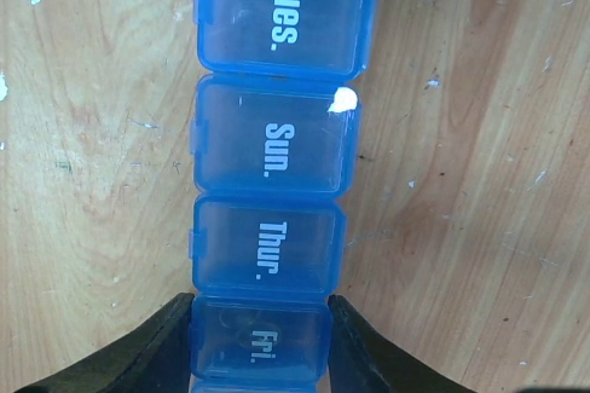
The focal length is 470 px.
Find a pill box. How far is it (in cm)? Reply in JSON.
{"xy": [294, 18], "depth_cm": 10.4}
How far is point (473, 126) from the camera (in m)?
0.137
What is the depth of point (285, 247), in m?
0.123
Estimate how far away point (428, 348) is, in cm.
16.4
